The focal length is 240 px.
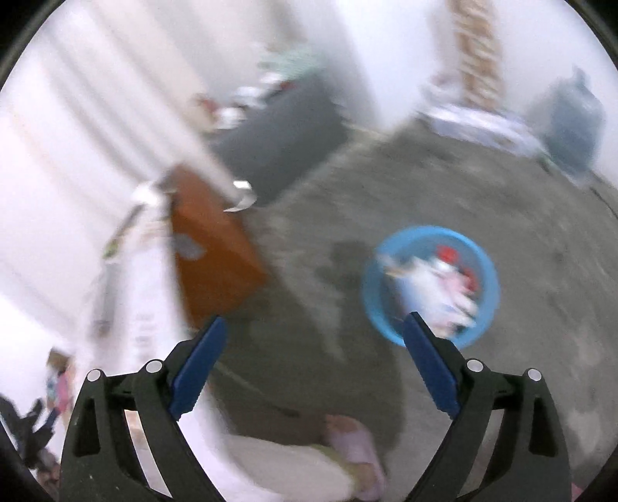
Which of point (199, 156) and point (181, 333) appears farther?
point (199, 156)

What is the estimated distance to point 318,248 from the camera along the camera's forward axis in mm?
835

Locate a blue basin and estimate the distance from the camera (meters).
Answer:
[488, 270], 0.385 meters

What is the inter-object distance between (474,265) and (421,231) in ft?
0.458

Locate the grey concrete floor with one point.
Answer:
[522,294]

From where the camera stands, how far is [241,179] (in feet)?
3.121

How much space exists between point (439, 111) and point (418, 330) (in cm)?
115.6

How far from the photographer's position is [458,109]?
0.806 m

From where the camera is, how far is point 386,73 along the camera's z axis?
0.824 meters

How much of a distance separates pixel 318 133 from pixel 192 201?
0.637 meters

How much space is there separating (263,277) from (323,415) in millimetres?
503

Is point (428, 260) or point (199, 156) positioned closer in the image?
point (428, 260)

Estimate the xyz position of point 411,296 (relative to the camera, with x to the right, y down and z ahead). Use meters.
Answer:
(0.186, 0.079, 0.422)

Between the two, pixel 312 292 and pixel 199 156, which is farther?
pixel 199 156

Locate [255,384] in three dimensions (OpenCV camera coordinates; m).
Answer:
(-0.179, 0.406, 0.662)

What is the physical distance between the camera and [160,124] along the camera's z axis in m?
0.731

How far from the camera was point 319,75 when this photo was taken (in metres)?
0.798

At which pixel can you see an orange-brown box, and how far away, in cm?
(216,247), 66.8 cm

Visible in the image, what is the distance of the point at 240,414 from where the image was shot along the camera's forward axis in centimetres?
62.1

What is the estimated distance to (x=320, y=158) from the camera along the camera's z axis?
1072 mm
